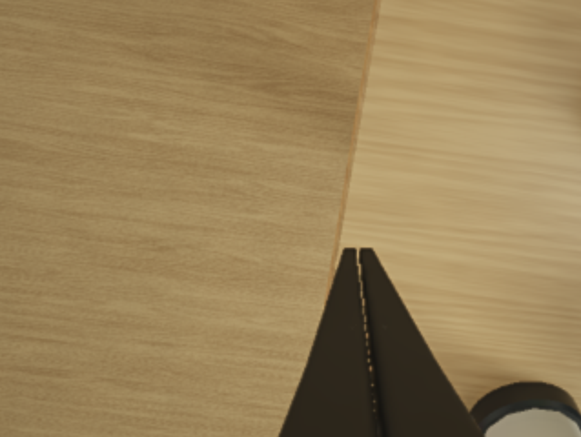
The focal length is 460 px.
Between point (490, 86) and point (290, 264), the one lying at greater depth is point (290, 264).
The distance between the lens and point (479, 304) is thirty-two centimetres.
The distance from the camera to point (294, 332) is one hundred fifteen centimetres.
